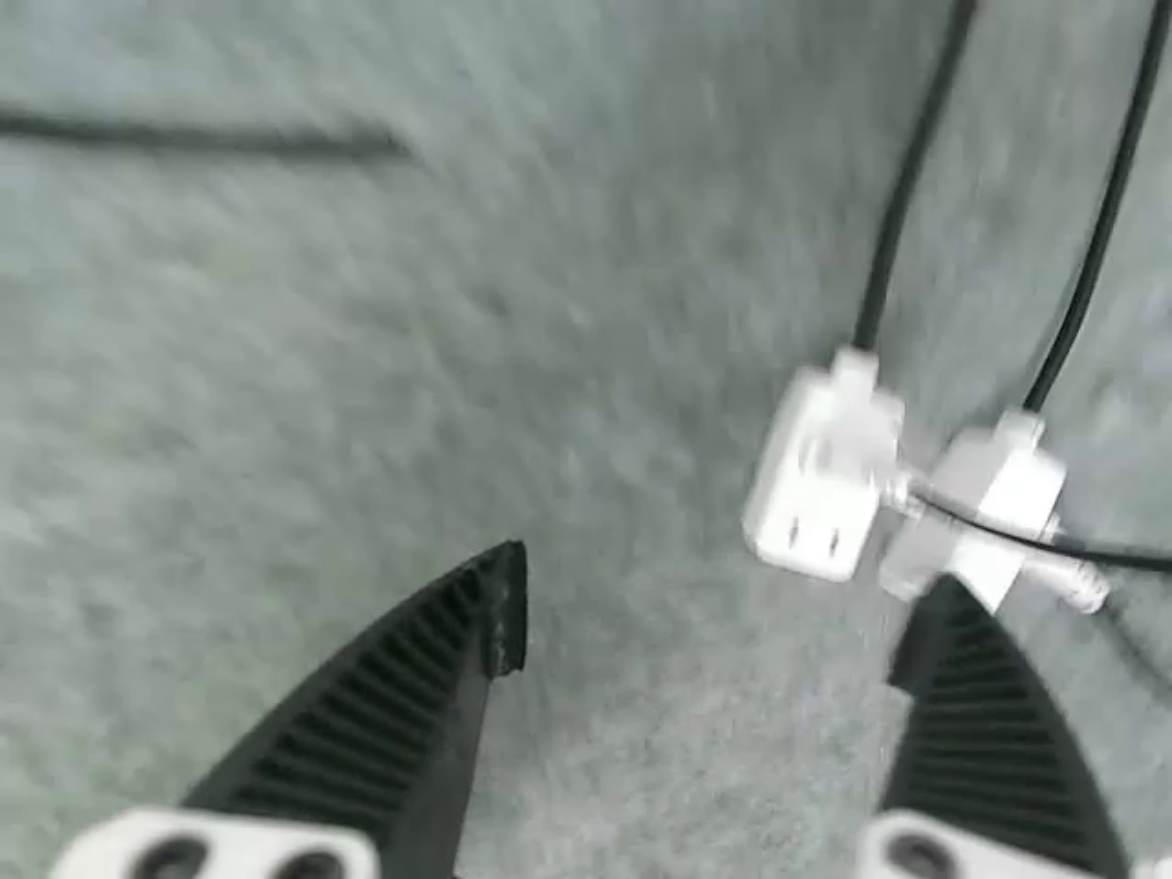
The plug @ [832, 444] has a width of 0.034 m.
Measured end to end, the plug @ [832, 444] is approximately 0.064 m.
